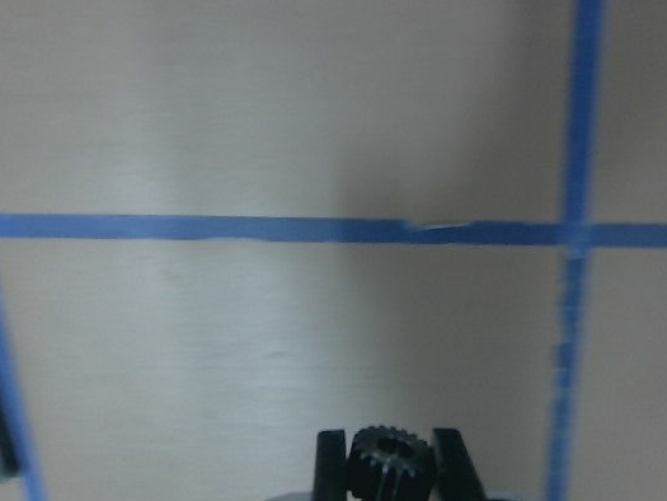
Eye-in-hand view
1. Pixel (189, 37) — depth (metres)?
The depth is 0.213m.
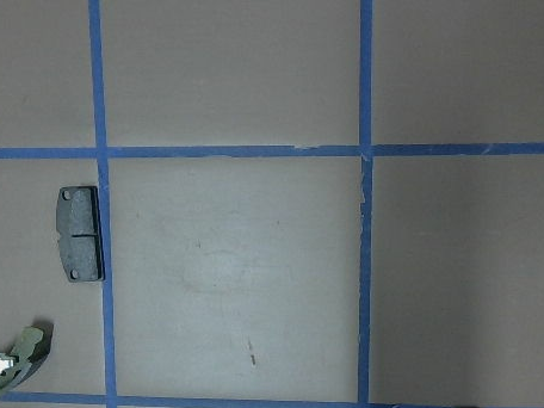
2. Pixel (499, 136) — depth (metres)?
The depth is 0.479m.
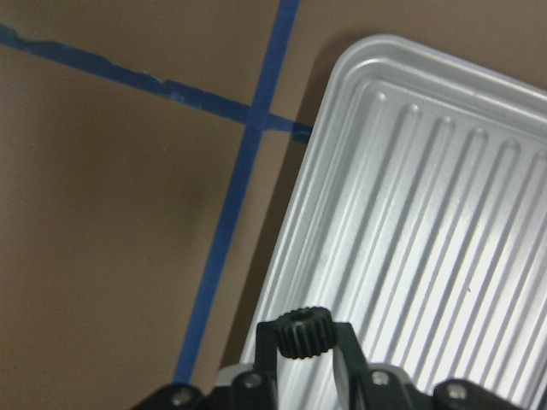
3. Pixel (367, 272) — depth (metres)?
The depth is 0.227m.
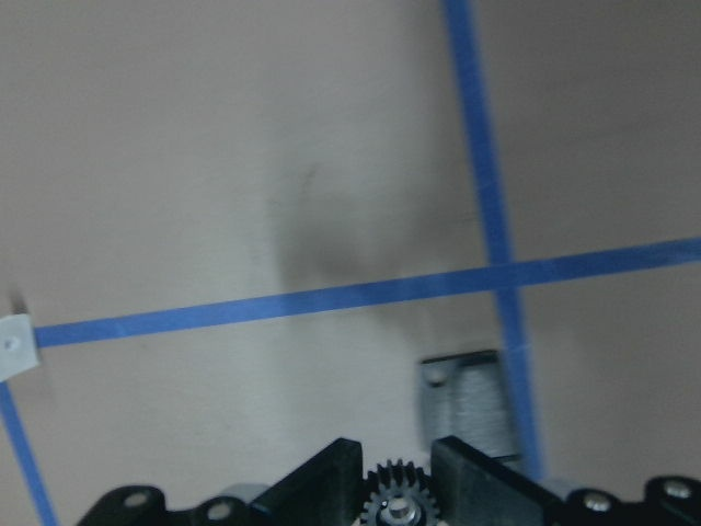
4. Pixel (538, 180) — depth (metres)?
The depth is 0.197m.
